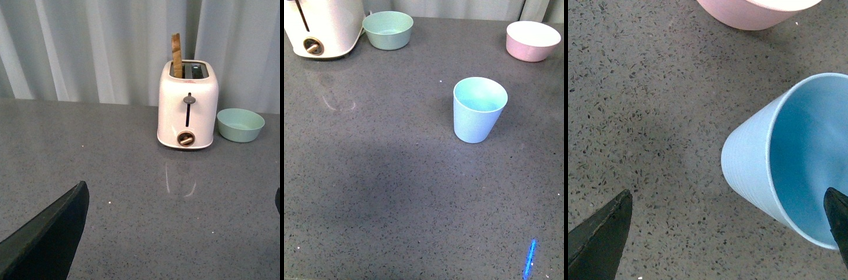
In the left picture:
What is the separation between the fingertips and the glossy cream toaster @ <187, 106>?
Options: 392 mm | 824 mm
392 mm
